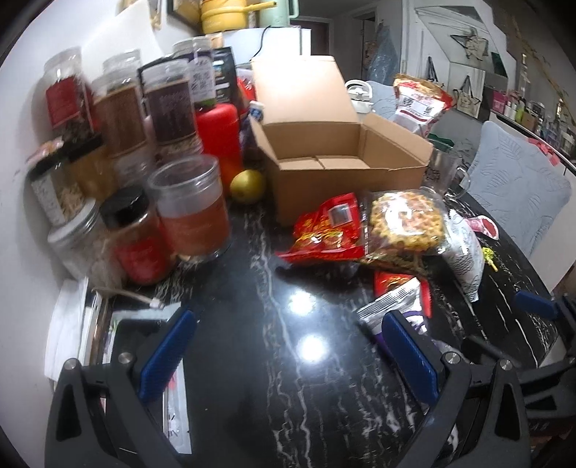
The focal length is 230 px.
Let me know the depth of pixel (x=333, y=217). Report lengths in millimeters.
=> 265
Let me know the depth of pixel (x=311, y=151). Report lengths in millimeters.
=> 491
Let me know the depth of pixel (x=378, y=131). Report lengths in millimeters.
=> 410
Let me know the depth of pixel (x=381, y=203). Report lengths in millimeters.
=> 247
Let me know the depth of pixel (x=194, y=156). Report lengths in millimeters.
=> 253
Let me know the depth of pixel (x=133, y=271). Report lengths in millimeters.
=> 215
